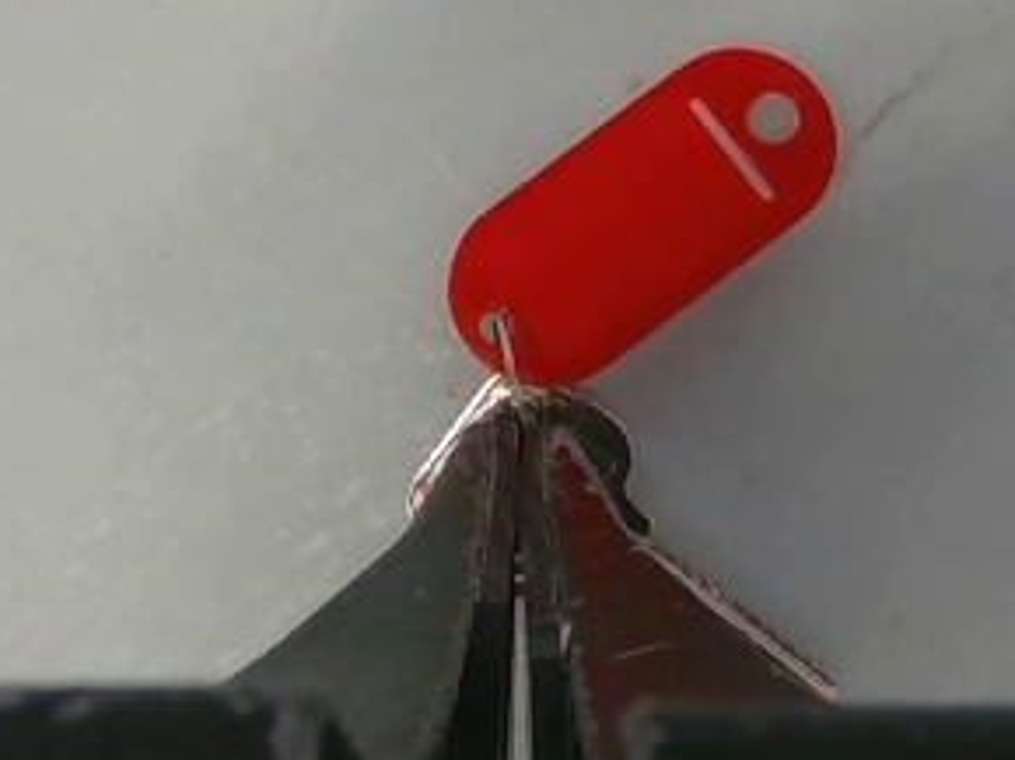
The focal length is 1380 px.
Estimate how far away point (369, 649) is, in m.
0.09
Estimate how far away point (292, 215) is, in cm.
16.1
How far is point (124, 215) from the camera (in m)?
0.16
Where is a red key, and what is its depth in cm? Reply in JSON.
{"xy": [712, 162], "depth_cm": 15.3}
